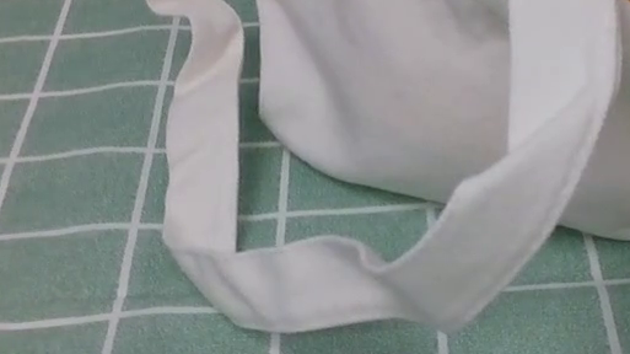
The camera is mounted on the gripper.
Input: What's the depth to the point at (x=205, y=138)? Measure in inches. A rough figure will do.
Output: Close to 14 inches.
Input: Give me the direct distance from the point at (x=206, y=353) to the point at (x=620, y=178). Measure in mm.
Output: Best guess: 125 millimeters.
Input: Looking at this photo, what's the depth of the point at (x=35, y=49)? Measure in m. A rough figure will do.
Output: 0.44 meters from the camera.
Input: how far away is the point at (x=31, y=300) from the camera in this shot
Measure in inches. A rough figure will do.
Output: It's roughly 13 inches from the lens.
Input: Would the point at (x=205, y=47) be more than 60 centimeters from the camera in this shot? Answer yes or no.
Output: no
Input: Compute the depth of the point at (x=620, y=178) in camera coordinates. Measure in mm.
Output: It's roughly 299 millimeters from the lens.
